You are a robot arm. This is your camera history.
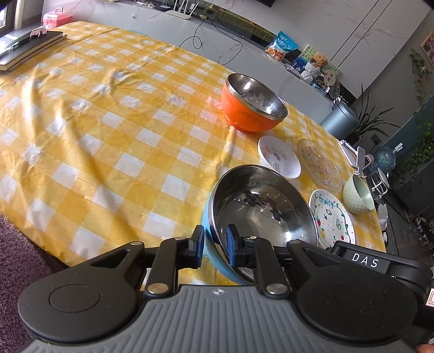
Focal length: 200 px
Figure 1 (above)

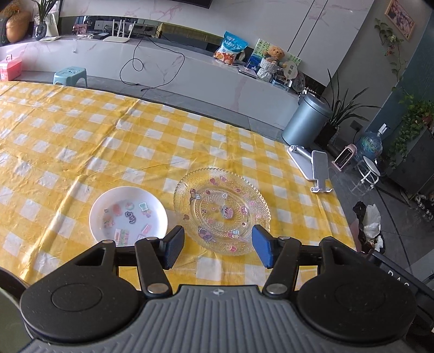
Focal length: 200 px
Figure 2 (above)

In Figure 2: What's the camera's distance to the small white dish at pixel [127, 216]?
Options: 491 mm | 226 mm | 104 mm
226 mm
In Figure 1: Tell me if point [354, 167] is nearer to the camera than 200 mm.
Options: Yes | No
No
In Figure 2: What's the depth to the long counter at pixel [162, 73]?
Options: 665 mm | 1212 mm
1212 mm
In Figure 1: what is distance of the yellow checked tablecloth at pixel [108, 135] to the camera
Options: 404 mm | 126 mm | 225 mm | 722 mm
225 mm
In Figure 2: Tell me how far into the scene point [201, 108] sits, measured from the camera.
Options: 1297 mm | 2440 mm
1297 mm
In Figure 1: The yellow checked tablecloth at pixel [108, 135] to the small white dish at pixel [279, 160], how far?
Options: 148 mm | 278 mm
278 mm
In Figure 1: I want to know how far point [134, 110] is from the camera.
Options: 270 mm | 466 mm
270 mm
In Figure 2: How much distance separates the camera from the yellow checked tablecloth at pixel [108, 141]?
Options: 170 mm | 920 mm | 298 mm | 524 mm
298 mm
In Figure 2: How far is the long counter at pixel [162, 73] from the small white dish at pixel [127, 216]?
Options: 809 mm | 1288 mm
1288 mm
